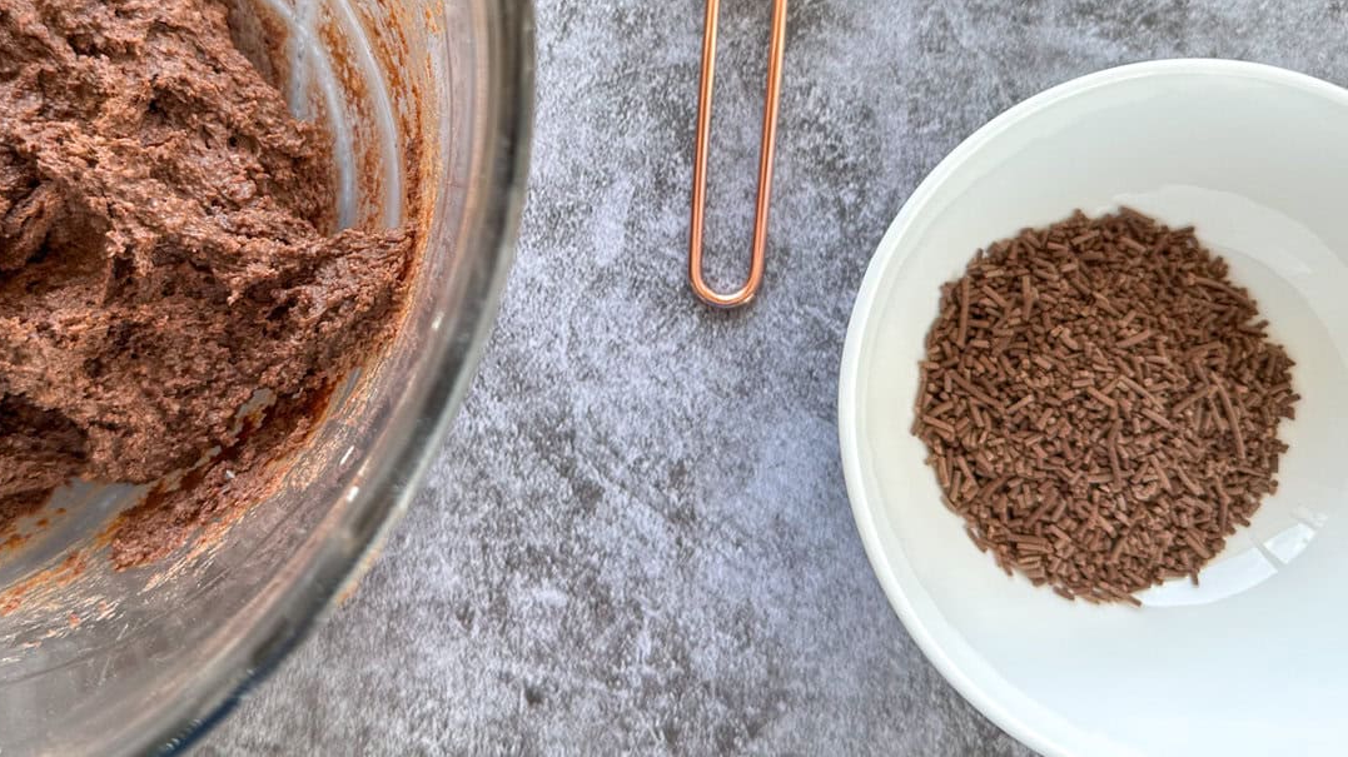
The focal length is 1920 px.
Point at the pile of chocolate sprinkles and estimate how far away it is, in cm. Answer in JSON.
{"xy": [1100, 404], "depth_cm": 37.9}
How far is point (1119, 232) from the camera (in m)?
0.388
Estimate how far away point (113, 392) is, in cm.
32.2
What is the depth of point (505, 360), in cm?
38.3
